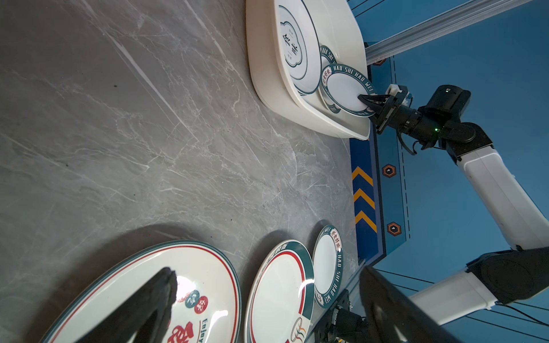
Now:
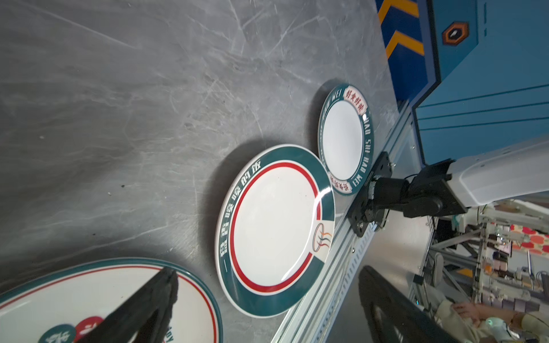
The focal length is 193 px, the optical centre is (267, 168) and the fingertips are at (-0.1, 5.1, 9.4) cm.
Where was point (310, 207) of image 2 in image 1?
[297, 293]
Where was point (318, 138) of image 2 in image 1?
[313, 251]
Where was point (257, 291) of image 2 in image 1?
out of view
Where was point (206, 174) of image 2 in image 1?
[259, 236]
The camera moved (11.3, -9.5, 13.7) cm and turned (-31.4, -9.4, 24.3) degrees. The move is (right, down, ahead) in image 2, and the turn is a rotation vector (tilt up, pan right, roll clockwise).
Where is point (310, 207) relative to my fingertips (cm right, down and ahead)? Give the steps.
Match in image 1: (297, 293)
Lens distortion: small, but non-square pixels can throw off triangulation
Depth by eye ≈ 29.8 cm
Right of the camera ≈ 6.7 cm
Down from the camera ≈ 5.7 cm
Offset = (right, down, depth) - fingertips = (6.7, 5.7, 29.8) - (-0.1, 5.1, 9.4) = (6.8, 0.6, 20.4) cm
Would closing now pinch that exact spot? no
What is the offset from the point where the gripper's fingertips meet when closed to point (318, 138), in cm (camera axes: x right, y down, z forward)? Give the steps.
Match in image 1: (313, 251)
Lens distortion: small
Without the rotation = (313, 251) rotated by (31.4, 9.4, -24.3) degrees = (353, 112)
Disparity in x = 353 - 318 = 35 px
Pixels from centre = 353 - 267 = 86 px
Depth = (focal length × move right - pixels from centre × move ahead) / disparity = (193 × 11.3 - 86 × 13.7) / 35 = (2180.9 - 1178.2) / 35 = 1002.7 / 35 = 28.6 cm
Right of the camera ≈ 7.6 cm
Down from the camera ≈ -4.2 cm
Offset = (right, down, depth) - fingertips = (7.6, -4.2, 28.6) - (-0.1, 5.1, 9.4) = (7.7, -9.3, 19.2) cm
Would closing now pinch that exact spot? no
